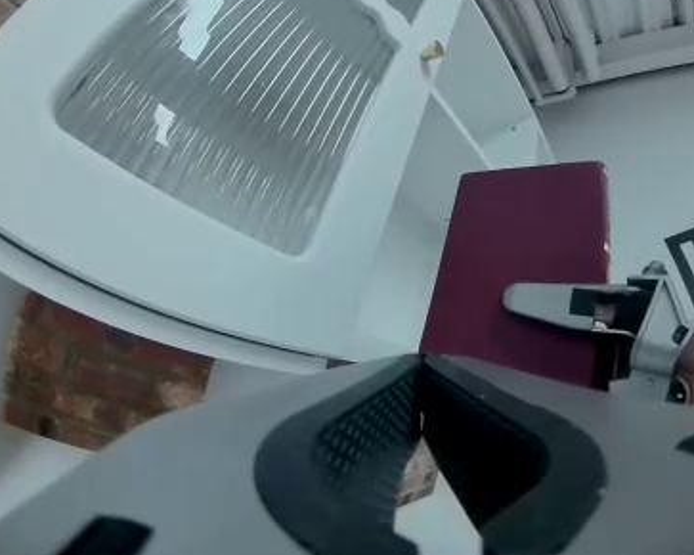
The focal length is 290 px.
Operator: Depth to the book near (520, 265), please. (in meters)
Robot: 0.211m
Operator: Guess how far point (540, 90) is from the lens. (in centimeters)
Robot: 97.6cm
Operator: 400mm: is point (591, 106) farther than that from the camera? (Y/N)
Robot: Y
